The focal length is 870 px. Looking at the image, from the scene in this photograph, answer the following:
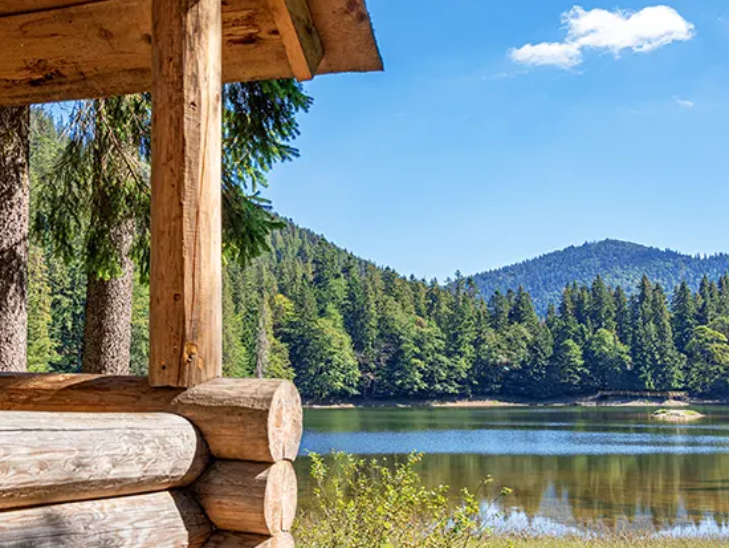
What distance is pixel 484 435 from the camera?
3817 centimetres

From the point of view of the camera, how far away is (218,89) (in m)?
2.93

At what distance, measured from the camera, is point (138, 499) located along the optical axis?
2.43m

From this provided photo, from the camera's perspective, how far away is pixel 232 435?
8.71ft

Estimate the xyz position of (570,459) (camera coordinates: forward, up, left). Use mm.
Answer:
(27726, -5884, -6536)

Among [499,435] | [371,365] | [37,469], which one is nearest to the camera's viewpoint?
[37,469]

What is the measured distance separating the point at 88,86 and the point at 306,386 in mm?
68192

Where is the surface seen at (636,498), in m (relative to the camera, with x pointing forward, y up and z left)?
(19.61, -5.02, -6.11)

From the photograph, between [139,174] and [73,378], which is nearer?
[73,378]

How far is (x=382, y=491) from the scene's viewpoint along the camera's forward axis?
659 centimetres

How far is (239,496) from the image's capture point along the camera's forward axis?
8.62 feet

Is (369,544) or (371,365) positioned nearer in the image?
(369,544)

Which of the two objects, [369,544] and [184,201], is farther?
[369,544]

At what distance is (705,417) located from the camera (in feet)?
182

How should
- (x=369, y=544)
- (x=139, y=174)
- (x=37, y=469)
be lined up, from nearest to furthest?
(x=37, y=469)
(x=369, y=544)
(x=139, y=174)

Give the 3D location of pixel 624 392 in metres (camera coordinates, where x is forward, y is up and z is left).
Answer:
(78.69, -10.63, -23.47)

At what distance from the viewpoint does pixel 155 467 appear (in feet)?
8.09

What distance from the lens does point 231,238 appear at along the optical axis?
6.39 metres

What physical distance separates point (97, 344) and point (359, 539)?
8.99ft

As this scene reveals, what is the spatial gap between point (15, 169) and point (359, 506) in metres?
3.19

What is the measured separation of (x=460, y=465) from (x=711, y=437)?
56.3ft

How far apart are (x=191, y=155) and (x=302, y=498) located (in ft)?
43.0

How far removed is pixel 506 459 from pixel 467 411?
3877 centimetres
